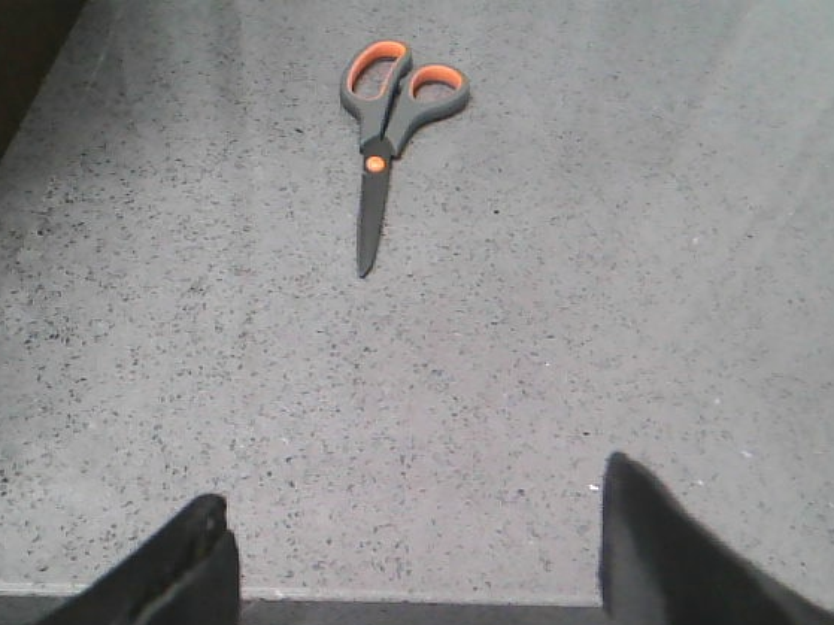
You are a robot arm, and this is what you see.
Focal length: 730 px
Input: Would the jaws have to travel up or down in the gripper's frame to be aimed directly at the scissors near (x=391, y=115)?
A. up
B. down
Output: A
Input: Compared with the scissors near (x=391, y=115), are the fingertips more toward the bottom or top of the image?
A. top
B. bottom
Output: B
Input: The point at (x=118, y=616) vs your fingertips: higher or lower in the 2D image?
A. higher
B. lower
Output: B
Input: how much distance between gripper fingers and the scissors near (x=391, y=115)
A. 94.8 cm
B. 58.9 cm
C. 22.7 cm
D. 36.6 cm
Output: D
